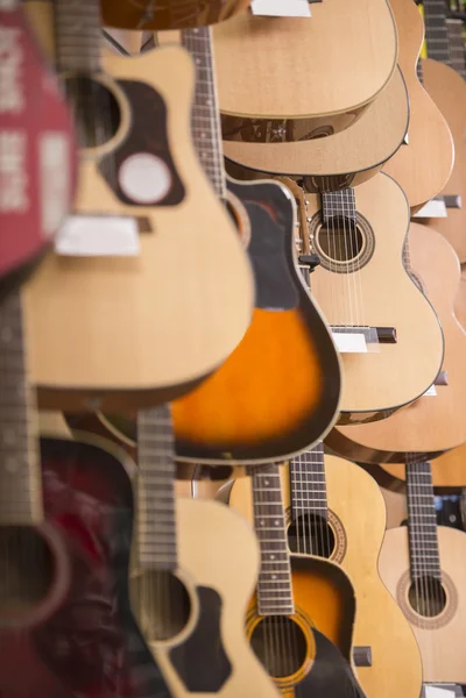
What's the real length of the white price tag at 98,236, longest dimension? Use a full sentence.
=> The longest measurement of the white price tag at 98,236 is around 0.11 metres.
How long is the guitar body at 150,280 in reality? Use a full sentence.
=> Taking its longest dimension, the guitar body at 150,280 measures about 0.51 metres.
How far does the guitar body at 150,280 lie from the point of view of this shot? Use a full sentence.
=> Seen from the camera, the guitar body at 150,280 lies at a depth of 2.43 metres.
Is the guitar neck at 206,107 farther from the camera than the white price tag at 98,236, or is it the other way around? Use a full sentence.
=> Between the guitar neck at 206,107 and the white price tag at 98,236, the more distant from the lens is the guitar neck.
